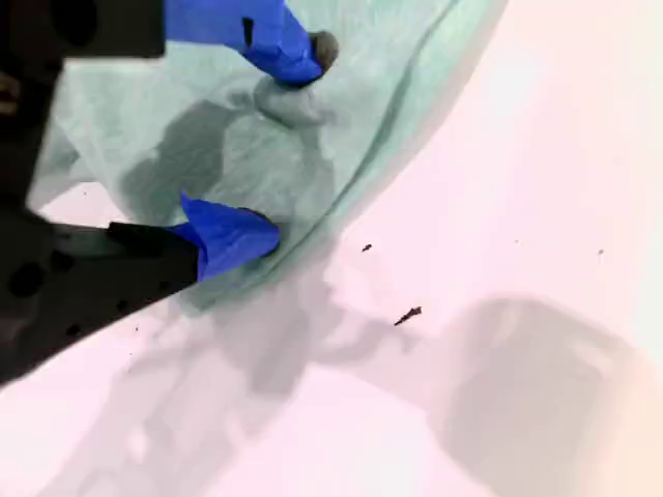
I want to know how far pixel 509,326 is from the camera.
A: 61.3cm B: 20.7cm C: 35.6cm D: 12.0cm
D

